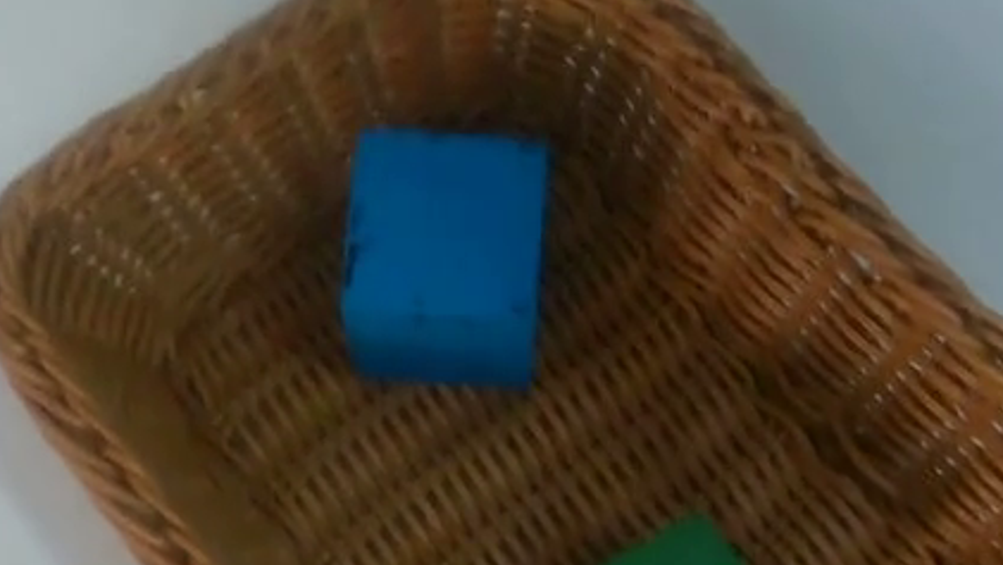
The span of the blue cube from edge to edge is 4.8 cm.
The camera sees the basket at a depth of 40.3 cm.
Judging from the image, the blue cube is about 6.8 cm long.
